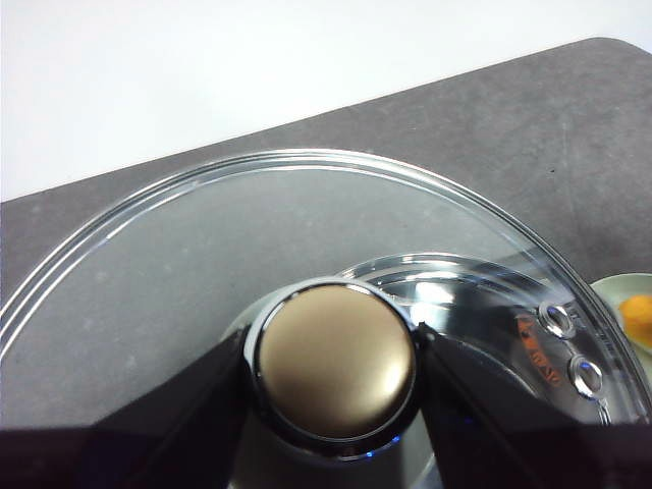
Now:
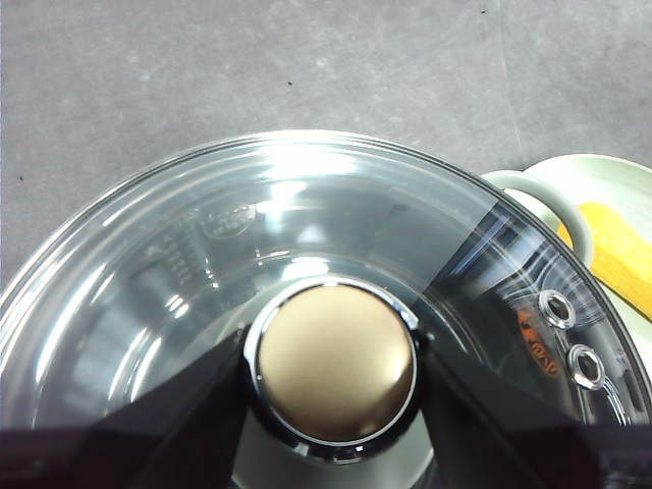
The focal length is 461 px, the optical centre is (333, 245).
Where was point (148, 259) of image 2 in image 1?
hidden
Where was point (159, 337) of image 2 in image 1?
hidden
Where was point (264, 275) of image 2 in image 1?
hidden
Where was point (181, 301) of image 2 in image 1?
hidden
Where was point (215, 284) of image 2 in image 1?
hidden
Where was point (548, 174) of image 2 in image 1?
[611, 288]
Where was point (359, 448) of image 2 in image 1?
moved
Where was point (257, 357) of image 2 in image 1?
moved
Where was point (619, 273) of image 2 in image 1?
out of view
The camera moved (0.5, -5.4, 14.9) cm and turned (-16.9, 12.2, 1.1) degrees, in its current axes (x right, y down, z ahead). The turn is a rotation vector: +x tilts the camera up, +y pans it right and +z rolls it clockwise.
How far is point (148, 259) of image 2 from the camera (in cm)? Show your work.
Match in image 1: hidden, so can't triangulate
Depth by eye ~ 18.3 cm
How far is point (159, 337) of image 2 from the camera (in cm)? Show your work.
Match in image 1: hidden, so can't triangulate
Depth by eye ~ 18.9 cm
